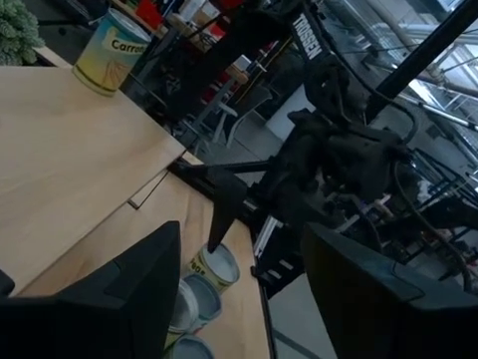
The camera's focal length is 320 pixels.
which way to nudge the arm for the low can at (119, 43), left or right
left
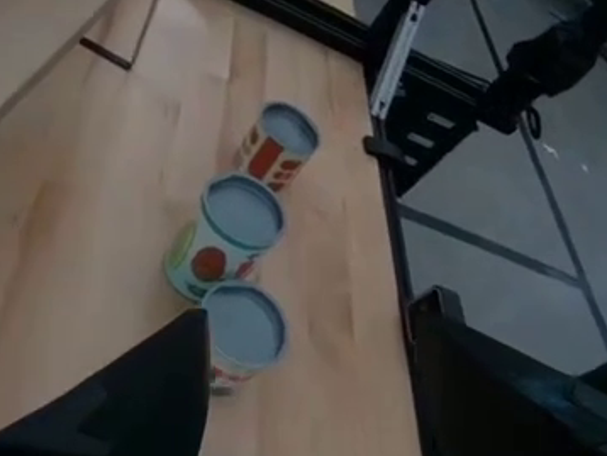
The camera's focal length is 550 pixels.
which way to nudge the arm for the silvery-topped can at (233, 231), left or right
left
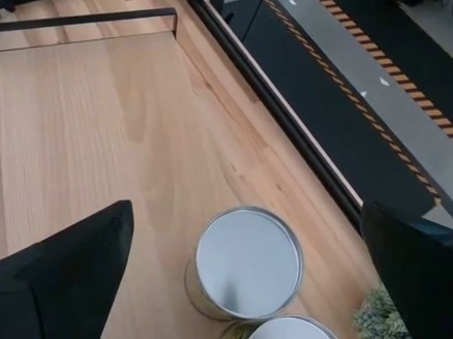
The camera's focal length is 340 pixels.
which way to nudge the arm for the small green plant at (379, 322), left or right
right
